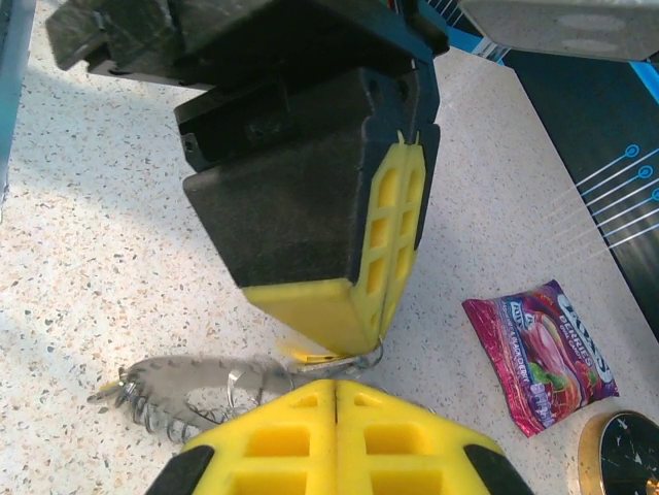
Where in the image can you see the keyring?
[192,378]

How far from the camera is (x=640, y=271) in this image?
0.553 metres

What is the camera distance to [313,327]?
11.2 centimetres

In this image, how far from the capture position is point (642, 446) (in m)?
0.388

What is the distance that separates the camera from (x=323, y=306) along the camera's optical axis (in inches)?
3.95

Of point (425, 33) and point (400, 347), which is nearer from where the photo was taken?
point (425, 33)

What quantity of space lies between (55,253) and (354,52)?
25.6 cm

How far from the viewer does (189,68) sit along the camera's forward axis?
7.8 cm

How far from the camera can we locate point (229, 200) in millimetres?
104

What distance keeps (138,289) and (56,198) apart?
85 mm

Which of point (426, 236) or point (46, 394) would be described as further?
point (426, 236)

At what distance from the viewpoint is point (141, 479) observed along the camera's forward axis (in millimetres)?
224

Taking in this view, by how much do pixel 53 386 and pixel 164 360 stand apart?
60 mm

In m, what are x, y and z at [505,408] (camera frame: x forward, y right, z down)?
(0.362, 0.157, 0.142)

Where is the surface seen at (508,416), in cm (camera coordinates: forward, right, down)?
(36.0, 15.9, 14.8)

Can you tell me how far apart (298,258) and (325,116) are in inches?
1.31

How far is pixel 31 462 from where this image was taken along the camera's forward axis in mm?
208

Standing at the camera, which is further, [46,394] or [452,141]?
[452,141]
